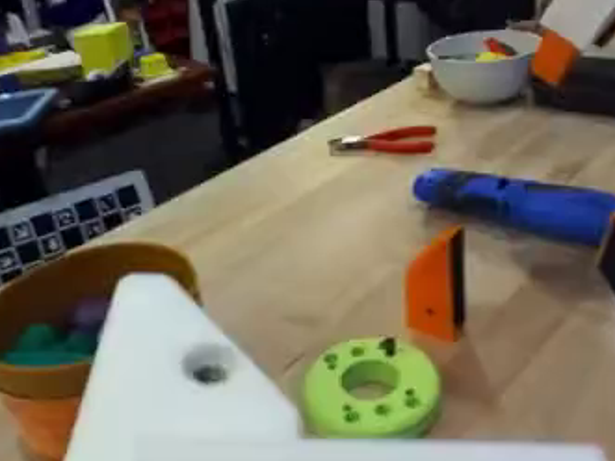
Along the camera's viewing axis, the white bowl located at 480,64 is 843 millimetres out.
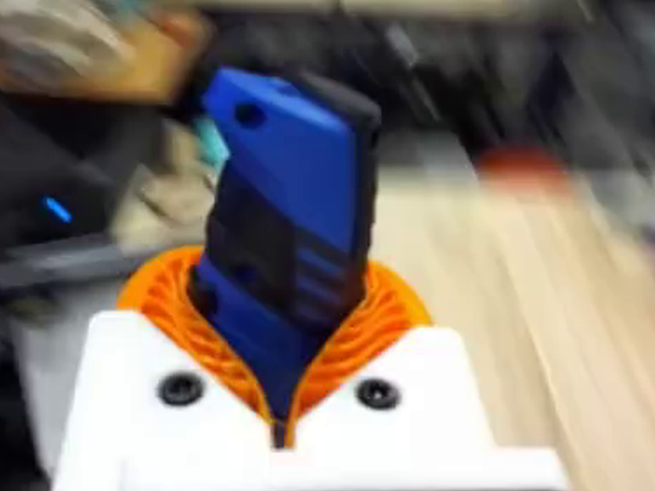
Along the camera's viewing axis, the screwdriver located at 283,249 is 166 millimetres out.
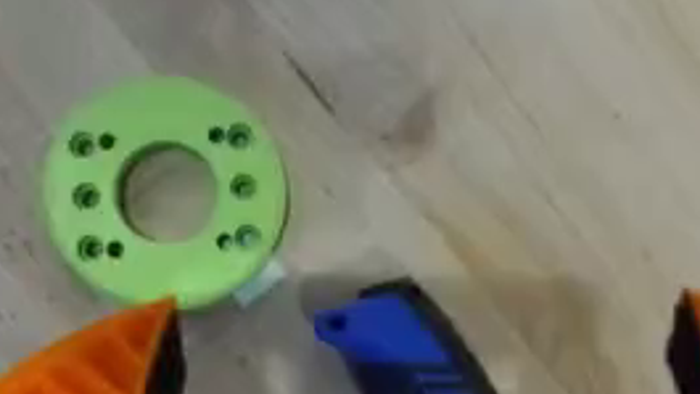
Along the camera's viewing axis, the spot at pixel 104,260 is 363 millimetres out.
